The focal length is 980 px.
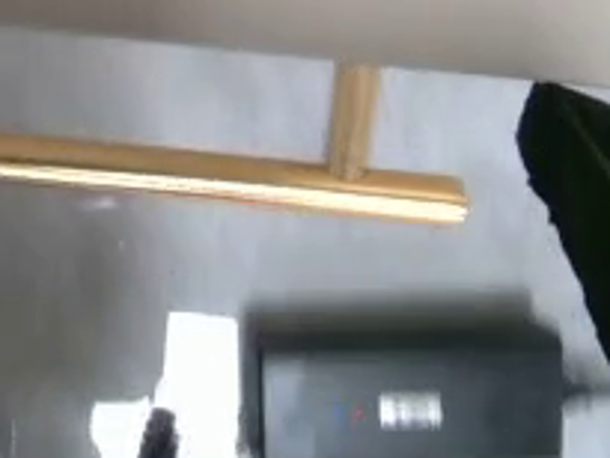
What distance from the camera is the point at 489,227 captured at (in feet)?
2.427

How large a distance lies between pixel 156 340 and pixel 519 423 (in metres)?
0.260

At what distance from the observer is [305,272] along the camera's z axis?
71.7cm

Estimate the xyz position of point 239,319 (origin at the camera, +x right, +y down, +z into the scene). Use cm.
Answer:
(-5.0, 6.4, 71.5)

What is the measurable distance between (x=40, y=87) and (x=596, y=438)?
0.474 metres

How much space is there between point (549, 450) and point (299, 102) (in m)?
0.304

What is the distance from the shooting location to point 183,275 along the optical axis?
700 mm

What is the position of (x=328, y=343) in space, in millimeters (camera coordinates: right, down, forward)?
(13, 79, 712)

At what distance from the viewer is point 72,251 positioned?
2.237 ft

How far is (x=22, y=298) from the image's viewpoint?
683 mm

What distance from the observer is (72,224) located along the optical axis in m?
0.678

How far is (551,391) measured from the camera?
744mm

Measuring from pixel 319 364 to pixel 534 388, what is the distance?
0.497ft

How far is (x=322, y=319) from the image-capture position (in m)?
0.725

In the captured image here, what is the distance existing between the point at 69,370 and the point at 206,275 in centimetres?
12.2

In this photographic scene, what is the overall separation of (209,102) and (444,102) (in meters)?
0.165

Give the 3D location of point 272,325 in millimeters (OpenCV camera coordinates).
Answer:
(-27, 68, 718)

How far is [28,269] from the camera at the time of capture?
67.9 cm
